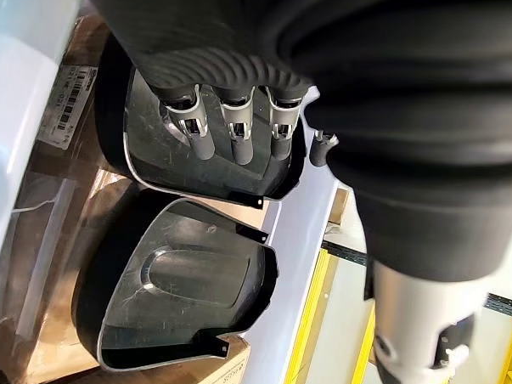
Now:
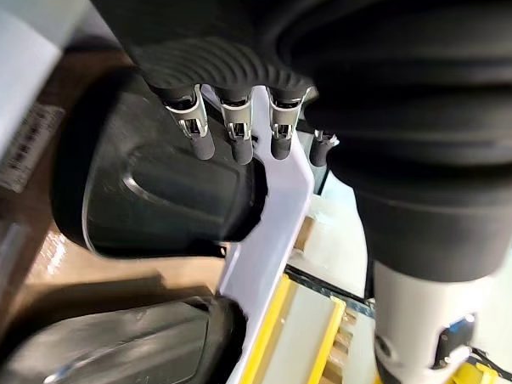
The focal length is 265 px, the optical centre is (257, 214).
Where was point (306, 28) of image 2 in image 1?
on the gripper
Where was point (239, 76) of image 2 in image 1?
on the gripper
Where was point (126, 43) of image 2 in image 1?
on the gripper
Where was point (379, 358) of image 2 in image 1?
on the gripper
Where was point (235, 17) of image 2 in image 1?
on the gripper
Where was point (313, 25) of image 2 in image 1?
on the gripper
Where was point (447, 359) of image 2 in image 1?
on the gripper
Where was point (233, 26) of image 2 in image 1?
on the gripper
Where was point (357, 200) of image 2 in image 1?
on the gripper
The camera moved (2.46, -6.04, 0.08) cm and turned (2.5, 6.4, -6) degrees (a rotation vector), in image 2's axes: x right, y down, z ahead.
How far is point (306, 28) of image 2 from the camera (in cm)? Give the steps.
Match in image 1: it moves with the camera, so can't triangulate
Depth by eye: about 5.4 cm
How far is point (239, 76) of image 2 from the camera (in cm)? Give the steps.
Match in image 1: it moves with the camera, so can't triangulate
Depth by eye: about 8.2 cm
